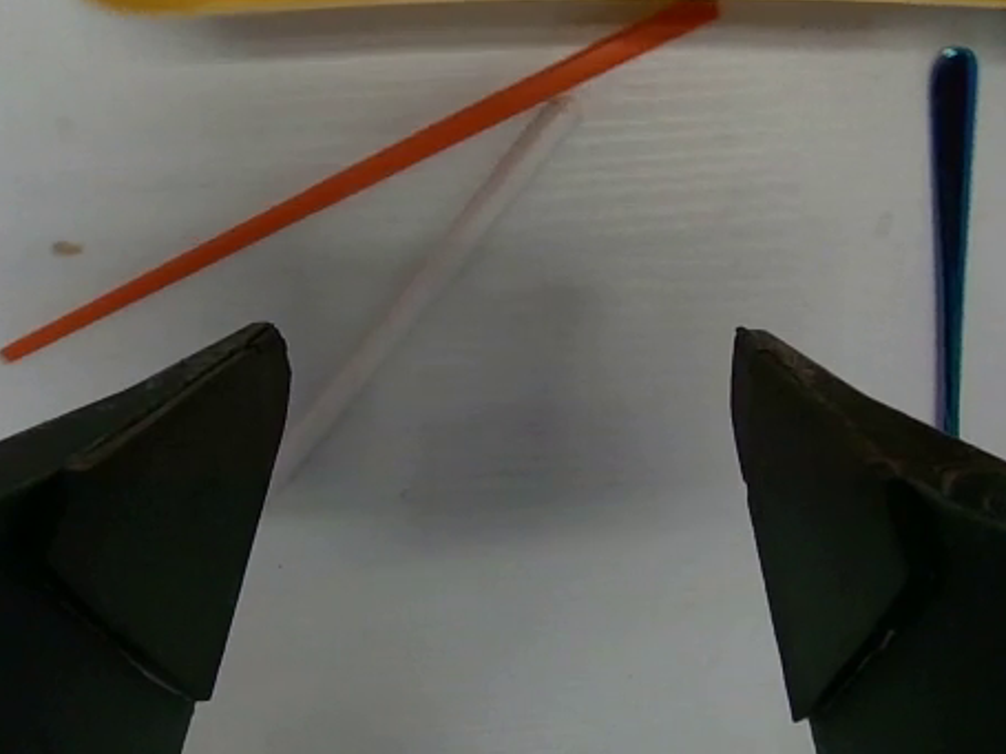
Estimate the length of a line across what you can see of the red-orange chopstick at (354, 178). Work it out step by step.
Actual span ~ 18.9 cm
Edge pixels: (0, 354), (712, 2)
Span in pixels = sqrt((712 - 0)**2 + (354 - 2)**2) = 794 px
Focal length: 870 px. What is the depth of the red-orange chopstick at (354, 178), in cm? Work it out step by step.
Depth = focal length * actual span / span in pixels = 870 * 18.9 / 794 = 20.7 cm
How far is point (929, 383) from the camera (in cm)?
23.5
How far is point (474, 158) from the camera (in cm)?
20.5
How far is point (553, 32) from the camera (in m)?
0.196
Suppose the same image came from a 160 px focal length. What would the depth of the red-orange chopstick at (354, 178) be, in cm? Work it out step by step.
Depth = focal length * actual span / span in pixels = 160 * 18.9 / 794 = 3.8 cm
